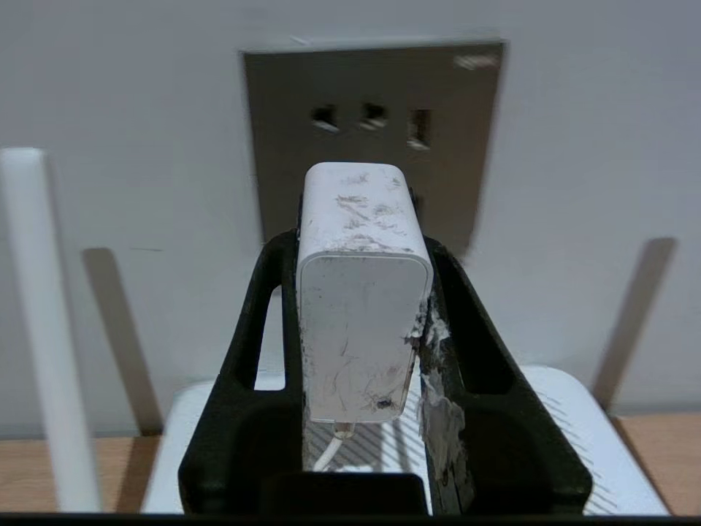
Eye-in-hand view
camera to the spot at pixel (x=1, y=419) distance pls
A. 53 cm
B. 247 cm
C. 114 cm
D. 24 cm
D
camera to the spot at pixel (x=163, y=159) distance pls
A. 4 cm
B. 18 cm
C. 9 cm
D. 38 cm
B
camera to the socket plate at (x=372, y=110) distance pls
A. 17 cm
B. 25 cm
A
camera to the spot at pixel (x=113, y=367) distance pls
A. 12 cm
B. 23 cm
B
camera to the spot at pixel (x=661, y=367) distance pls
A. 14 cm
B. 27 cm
B
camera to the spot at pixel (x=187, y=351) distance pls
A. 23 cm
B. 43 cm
A
